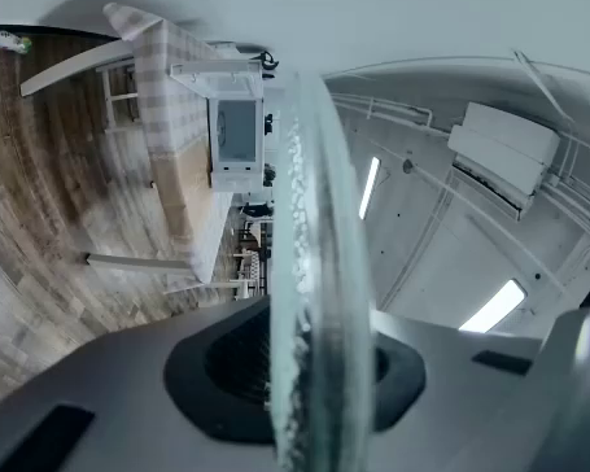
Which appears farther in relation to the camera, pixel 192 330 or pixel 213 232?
pixel 213 232

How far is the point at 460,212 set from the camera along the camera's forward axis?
2.157 meters

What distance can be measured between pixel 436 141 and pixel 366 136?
7.262ft

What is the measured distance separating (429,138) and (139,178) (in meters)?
3.901

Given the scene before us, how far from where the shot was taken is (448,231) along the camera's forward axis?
2392 millimetres

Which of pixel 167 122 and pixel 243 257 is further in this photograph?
pixel 243 257

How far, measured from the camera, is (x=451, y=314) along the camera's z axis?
2.307m

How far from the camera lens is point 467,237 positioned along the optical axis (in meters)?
2.093

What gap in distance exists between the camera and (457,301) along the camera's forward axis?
2240 mm

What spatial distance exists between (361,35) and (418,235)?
9.794 ft

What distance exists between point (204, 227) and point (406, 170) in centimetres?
250.6

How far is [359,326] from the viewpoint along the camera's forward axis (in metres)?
0.077

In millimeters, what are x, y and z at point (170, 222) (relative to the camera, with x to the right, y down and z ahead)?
(-448, -39, 636)

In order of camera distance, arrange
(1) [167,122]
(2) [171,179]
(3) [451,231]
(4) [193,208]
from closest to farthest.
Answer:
(1) [167,122] < (2) [171,179] < (4) [193,208] < (3) [451,231]

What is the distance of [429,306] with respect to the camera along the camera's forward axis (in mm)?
2740

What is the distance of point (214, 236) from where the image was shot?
3.142ft

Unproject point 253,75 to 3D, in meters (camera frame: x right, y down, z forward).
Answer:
(-0.110, -0.415, 0.403)

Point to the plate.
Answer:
[319, 304]
